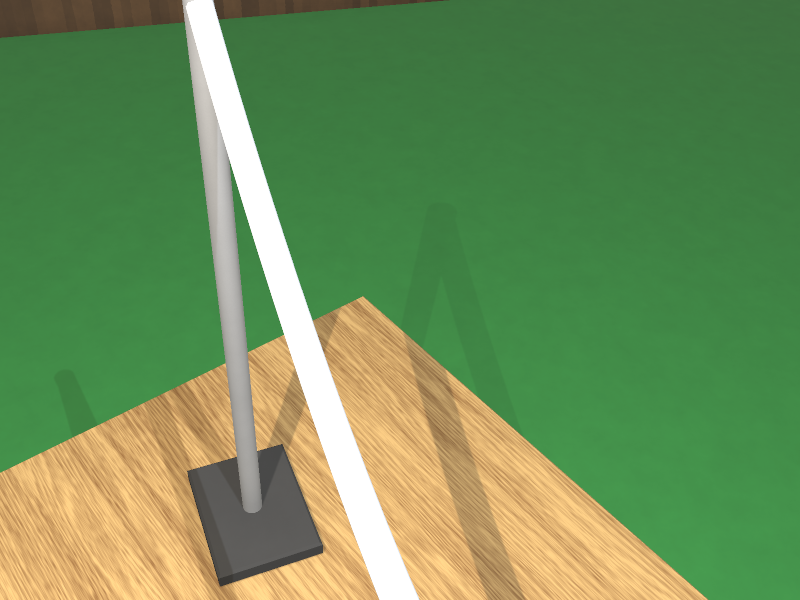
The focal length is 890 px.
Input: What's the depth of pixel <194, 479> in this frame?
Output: 72.1 centimeters or so.
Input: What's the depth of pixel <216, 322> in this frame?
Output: 200.1 centimeters or so.
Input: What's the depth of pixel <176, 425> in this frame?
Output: 78.1 centimeters or so.
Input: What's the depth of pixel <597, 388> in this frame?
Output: 190.0 centimeters or so.
